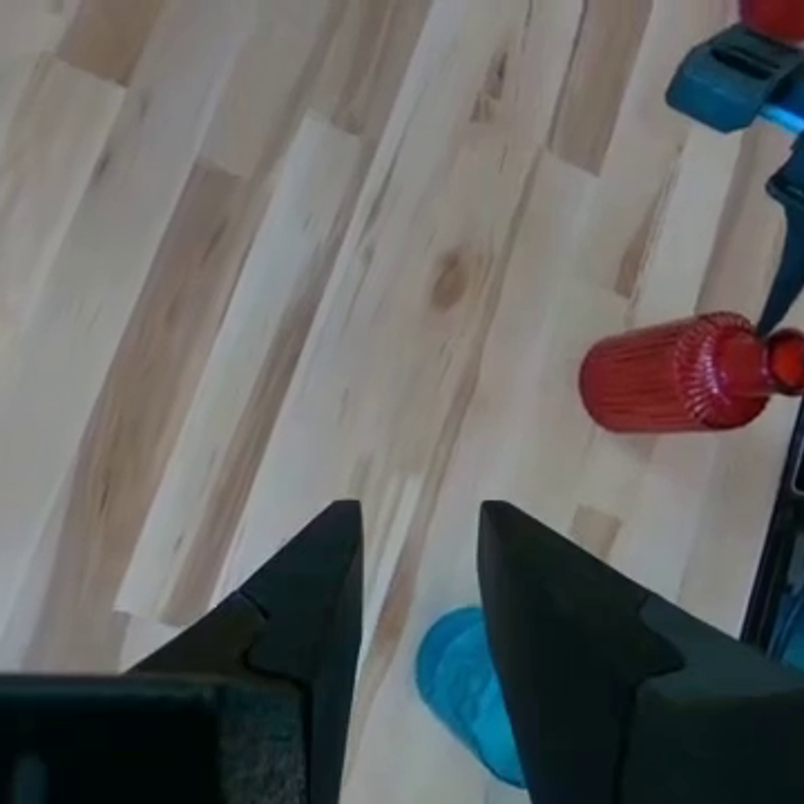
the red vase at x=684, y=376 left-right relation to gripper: right
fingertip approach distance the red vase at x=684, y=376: 228 mm
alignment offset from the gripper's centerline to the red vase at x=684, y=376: 140 mm right; 46 mm down
